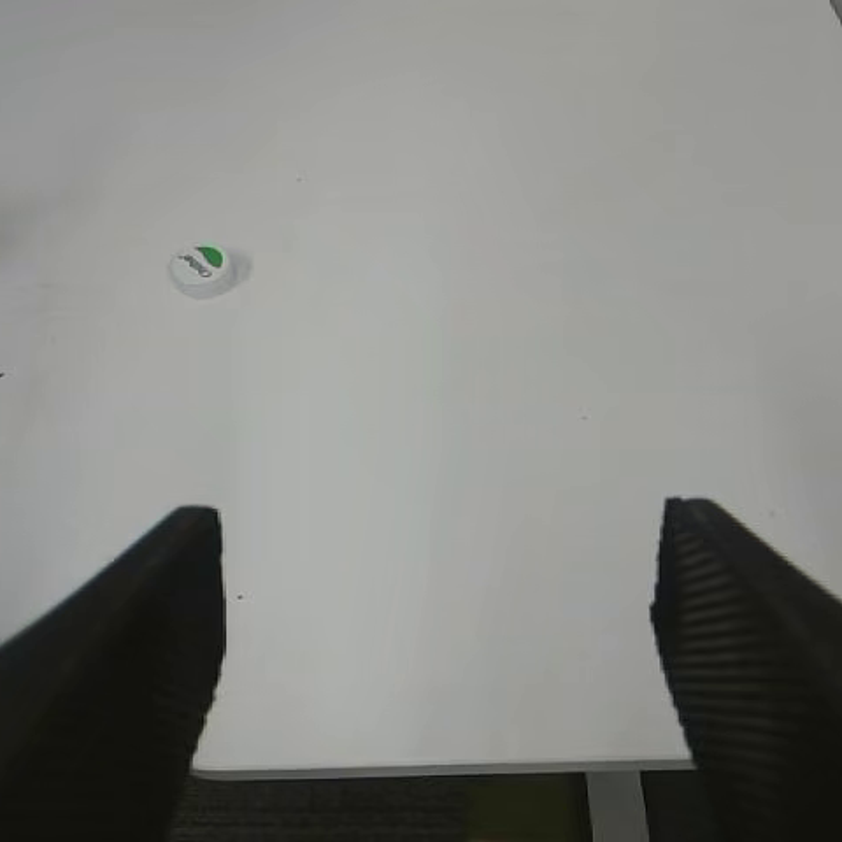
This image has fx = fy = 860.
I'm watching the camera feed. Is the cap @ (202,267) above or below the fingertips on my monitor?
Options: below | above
above
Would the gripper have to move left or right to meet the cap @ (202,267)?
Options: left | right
left
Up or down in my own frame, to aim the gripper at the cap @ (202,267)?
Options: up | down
down
